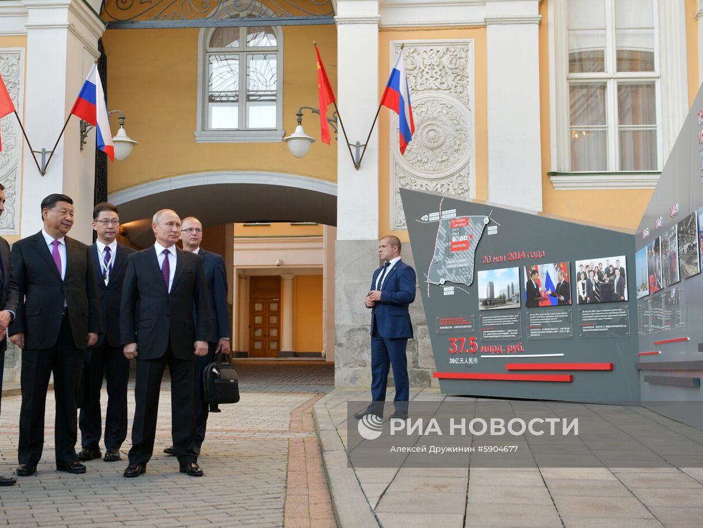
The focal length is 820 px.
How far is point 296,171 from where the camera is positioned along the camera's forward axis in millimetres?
14534

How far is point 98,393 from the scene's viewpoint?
6240 millimetres

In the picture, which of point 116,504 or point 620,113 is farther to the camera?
point 620,113

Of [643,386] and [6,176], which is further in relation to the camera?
[6,176]

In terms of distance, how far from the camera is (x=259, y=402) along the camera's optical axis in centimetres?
1084

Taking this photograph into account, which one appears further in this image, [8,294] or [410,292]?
[410,292]

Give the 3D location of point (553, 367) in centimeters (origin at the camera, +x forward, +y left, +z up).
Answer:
(921, -227, -116)

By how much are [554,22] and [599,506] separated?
10.4 meters

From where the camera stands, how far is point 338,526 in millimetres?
3937

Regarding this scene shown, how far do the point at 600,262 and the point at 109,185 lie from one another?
9349 mm

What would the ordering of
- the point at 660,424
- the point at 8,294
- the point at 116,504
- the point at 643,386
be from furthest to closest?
the point at 643,386, the point at 660,424, the point at 8,294, the point at 116,504

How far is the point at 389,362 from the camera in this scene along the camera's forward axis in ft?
25.3

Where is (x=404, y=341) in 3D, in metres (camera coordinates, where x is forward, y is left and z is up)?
(7.53, -0.49, -0.71)

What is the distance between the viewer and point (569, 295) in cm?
909

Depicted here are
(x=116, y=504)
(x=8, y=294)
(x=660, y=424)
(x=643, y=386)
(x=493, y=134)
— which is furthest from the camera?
(x=493, y=134)

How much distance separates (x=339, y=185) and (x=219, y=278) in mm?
6423

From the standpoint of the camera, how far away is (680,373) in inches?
274

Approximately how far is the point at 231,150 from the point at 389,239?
25.0ft

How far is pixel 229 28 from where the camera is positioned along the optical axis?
15.3 m

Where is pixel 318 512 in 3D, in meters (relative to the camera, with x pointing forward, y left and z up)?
(4.28, 0.17, -1.30)

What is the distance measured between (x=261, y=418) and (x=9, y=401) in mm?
4093

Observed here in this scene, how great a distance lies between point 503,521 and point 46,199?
3798mm

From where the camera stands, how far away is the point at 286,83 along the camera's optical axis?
14.8 metres
